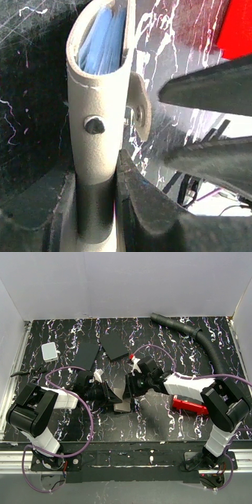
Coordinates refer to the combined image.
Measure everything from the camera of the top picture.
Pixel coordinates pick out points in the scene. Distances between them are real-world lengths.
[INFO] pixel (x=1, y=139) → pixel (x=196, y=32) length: 197 mm
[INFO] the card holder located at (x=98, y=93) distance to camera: 85 mm
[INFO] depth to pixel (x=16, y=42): 104 mm
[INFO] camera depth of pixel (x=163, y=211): 78 mm
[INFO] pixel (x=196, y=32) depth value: 263 mm
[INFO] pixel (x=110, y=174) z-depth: 109 mm
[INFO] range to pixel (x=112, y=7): 138 mm
